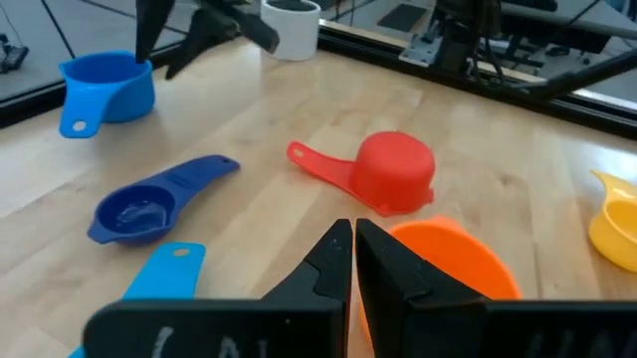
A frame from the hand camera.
Question: Suppose a depth sensor read the blue measuring cup at (122, 104) as exactly as far away as the orange cup at (434, 238), and the reading for the orange cup at (434, 238) was accurate. Was the reading for the blue measuring cup at (122, 104) too high or too low?
Answer: Too low.

Question: Which way would a fan aimed from the orange cup at (434, 238) at the blue measuring cup at (122, 104) push the air, left or right as seen by the camera?
Answer: Left.

Question: Suppose a depth sensor's output is colored so far things are bright and near things are dark. Which of the orange cup at (434, 238) or the blue measuring cup at (122, 104) shows up darker?
Answer: The orange cup.

Question: If the arm swaps the places of the blue measuring cup at (122, 104) and the red cup at (385, 178), which way does the blue measuring cup at (122, 104) travel in the image, left or right?
Answer: Right.

Question: Scanning this image left to right, as in English, would you reach the orange cup at (434, 238) after or before the centre?
Answer: After.

